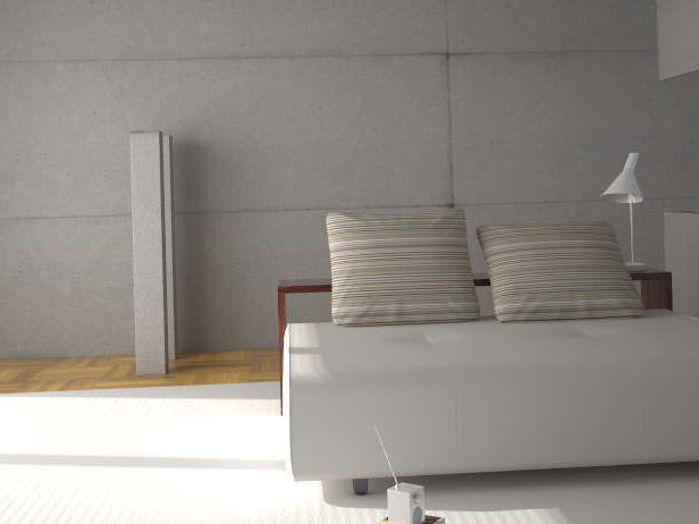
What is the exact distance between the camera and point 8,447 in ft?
16.9

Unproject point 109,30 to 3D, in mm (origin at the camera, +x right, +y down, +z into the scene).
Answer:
(-1886, -1821, 7781)

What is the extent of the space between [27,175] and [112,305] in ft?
3.98

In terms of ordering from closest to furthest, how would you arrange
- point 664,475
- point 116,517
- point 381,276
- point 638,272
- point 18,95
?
point 116,517, point 664,475, point 381,276, point 638,272, point 18,95

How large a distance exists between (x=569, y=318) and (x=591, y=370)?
1192mm

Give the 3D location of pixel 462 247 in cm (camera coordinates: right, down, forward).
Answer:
(62, -8, 554)

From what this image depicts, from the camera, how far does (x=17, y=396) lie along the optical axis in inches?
254

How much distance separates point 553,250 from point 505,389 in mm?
1558

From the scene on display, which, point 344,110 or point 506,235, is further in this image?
point 344,110

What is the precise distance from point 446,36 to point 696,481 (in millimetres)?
4667

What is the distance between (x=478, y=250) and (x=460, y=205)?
39 centimetres

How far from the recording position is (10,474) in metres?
4.66

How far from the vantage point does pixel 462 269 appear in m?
5.45

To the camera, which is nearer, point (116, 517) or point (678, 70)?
point (116, 517)

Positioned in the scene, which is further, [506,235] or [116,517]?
[506,235]

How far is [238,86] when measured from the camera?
25.8ft

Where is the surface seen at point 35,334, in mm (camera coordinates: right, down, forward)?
(-2435, 551, 7912)

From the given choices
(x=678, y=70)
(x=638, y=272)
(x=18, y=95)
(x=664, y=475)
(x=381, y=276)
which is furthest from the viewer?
(x=18, y=95)

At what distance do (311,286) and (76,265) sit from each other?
2.98 metres

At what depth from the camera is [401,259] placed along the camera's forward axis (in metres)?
5.41

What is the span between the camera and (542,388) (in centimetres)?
410

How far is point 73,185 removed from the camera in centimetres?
785

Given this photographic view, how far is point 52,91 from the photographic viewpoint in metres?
7.79
